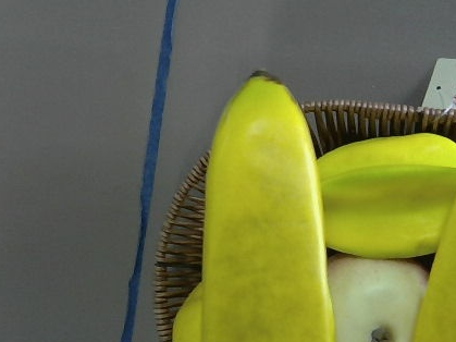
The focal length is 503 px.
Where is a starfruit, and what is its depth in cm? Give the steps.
Location: (390, 195)
Edge pixels: (394, 137), (407, 258)
Apparent size = sqrt((407 - 394)^2 + (258 - 137)^2) = 122 px
True size ≈ 6.6 cm
Distance = focal length * true size / apparent size = 503 * 6.6 / 122 = 27.2 cm
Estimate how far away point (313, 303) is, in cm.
13.2
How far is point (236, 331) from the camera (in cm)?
13.1
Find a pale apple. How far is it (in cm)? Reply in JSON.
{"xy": [373, 325], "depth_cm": 25.4}
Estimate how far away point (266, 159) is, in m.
0.145
